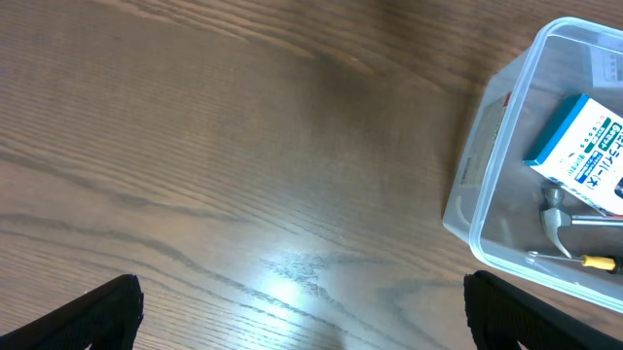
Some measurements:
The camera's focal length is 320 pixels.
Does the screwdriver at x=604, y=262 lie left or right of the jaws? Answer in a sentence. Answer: Relative to the gripper, the screwdriver at x=604, y=262 is on the right.
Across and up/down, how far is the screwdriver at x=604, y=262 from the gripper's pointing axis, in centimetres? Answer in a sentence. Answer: Aligning the claw with the screwdriver at x=604, y=262 in the end effector's frame takes 28.1 centimetres to the right and 13.6 centimetres down.
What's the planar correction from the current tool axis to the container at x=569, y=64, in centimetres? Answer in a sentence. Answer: The alignment correction needed for the container at x=569, y=64 in the end effector's frame is 22.4 centimetres to the right and 3.9 centimetres up.
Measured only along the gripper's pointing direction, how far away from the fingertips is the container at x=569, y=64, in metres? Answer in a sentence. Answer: The fingertips would come level with the container at x=569, y=64 after a forward move of 0.219 metres.
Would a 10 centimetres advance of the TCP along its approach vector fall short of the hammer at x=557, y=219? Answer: yes
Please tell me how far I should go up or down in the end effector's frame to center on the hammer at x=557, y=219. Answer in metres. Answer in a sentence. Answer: The gripper's vertical error to the hammer at x=557, y=219, expressed in its own frame, is 0.103 metres down.
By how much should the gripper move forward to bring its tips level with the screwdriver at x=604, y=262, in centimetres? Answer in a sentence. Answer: For the fingertips to be even with the screwdriver at x=604, y=262, the arm must advance 16.4 centimetres.
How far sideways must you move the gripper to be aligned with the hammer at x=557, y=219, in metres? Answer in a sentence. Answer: The left-right offset of the hammer at x=557, y=219 with respect to the end effector is 0.241 metres to the right.
